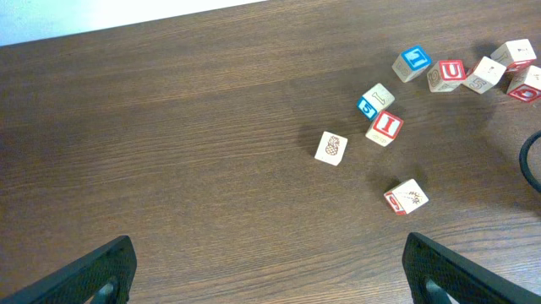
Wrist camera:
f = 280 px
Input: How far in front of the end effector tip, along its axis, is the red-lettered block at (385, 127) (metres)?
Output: 0.247 metres
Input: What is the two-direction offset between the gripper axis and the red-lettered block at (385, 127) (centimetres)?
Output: Right 14.1 centimetres; down 4.9 centimetres
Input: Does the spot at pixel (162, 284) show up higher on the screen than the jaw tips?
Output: No
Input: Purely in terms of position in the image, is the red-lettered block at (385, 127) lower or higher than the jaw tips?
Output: Higher
